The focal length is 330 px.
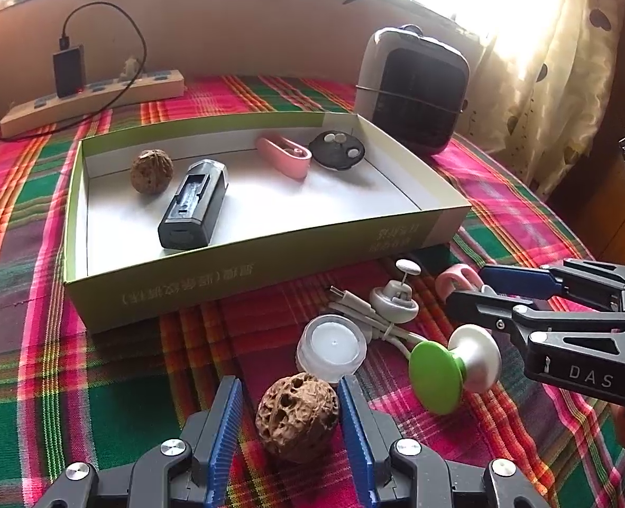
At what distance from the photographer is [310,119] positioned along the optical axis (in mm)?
271

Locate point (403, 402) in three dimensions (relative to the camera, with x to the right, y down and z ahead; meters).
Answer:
(0.042, 0.065, 0.131)

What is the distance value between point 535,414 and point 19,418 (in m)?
0.26

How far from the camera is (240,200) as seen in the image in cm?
21.0

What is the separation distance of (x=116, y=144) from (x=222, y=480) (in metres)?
0.23

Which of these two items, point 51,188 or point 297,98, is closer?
point 51,188

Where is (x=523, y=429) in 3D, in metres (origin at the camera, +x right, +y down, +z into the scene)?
(0.117, 0.088, 0.130)

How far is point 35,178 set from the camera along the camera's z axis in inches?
7.83

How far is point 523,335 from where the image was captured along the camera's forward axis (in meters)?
0.12

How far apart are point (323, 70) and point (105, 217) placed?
51.4cm

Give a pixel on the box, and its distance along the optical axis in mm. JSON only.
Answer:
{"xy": [235, 265], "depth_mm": 137}

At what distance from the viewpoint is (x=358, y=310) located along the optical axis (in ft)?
0.48

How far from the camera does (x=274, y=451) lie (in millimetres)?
96

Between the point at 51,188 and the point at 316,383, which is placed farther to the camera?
the point at 51,188

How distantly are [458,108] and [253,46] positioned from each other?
1.152 feet

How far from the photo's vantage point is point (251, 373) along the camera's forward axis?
0.13m

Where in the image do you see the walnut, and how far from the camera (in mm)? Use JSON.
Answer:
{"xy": [297, 416], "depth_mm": 96}

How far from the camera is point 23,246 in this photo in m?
0.15

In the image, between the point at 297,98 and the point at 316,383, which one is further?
the point at 297,98
